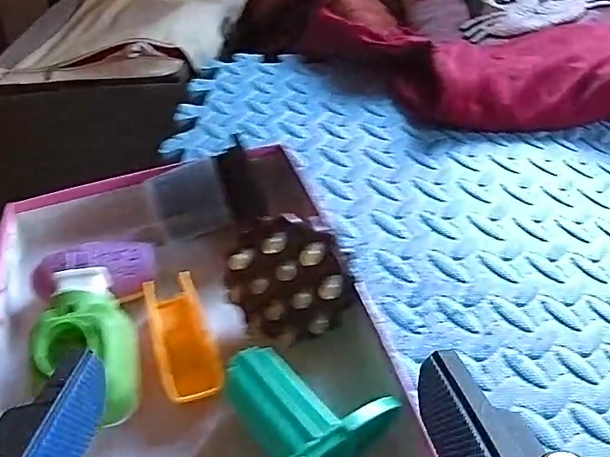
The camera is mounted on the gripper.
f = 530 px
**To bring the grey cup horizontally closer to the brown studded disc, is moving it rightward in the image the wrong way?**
No.

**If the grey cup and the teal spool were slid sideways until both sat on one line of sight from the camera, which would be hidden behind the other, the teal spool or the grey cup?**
The grey cup.

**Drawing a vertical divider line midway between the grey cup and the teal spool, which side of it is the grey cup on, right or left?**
Left.

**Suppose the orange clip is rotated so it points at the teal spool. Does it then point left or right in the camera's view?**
Right.

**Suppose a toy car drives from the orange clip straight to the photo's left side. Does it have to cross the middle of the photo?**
No.

